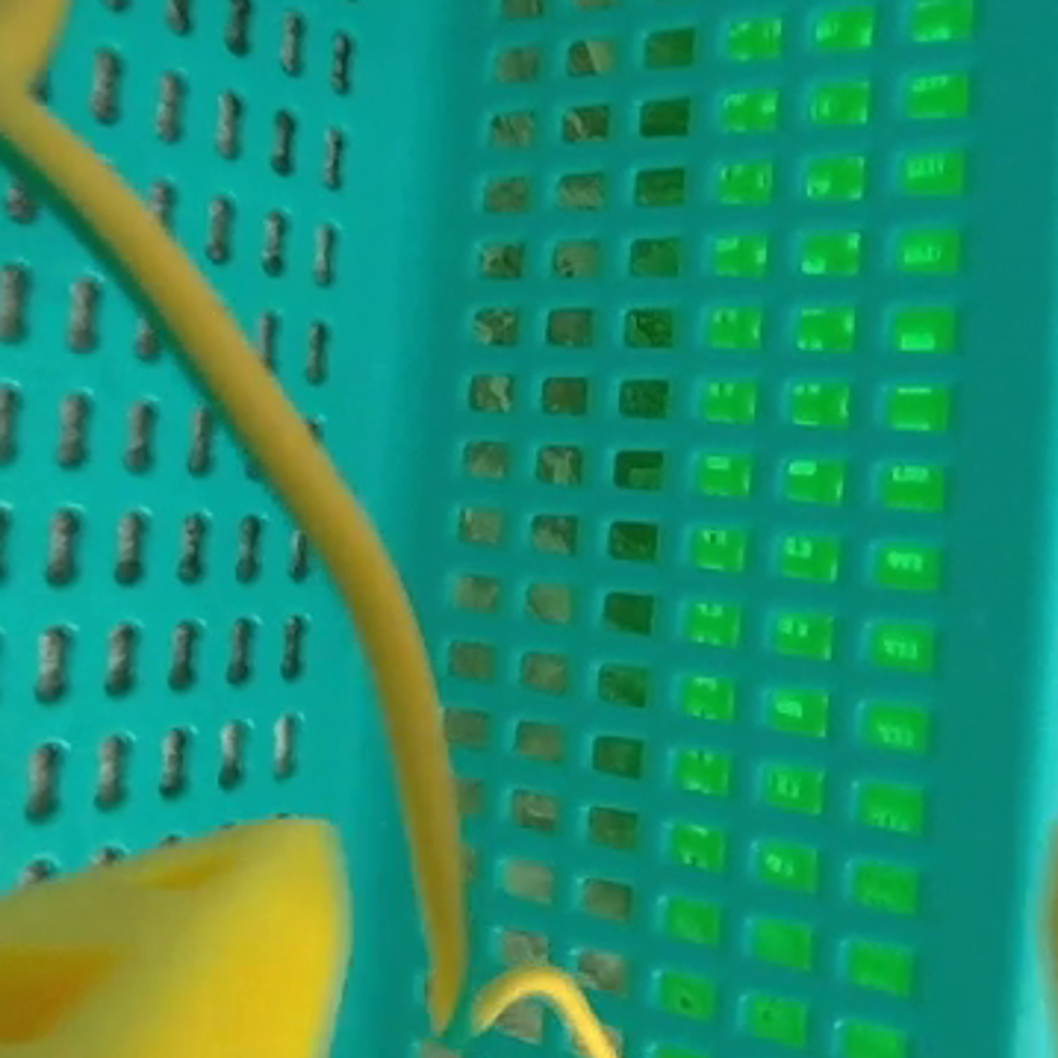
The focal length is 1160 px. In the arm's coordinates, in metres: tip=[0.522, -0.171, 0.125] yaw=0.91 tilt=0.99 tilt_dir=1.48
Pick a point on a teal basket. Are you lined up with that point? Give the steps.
Teal basket: at (1015, 328)
Spot straight below the gripper: (114, 721)
Offset right in the image ≈ 0.068 m
Offset up in the image ≈ 0.051 m
Image right, in the arm's axes = (cos(yaw), sin(yaw)) = (cos(0.91), sin(0.91)) = (0.614, 0.790)
Image up, in the arm's axes = (-sin(yaw), cos(yaw)) = (-0.790, 0.614)
Move = offset right × image right + offset up × image up = 0.068 × (0.614, 0.790) + 0.051 × (-0.790, 0.614) = (0.001, 0.085) m
New position = tip + move = (0.522, -0.171) + (0.001, 0.085) = (0.523, -0.086) m
Distance to move = √(0.001² + 0.085²) = 0.085 m
Lined up (within 0.02 m)? 0.085 ≥ 0.02, so no
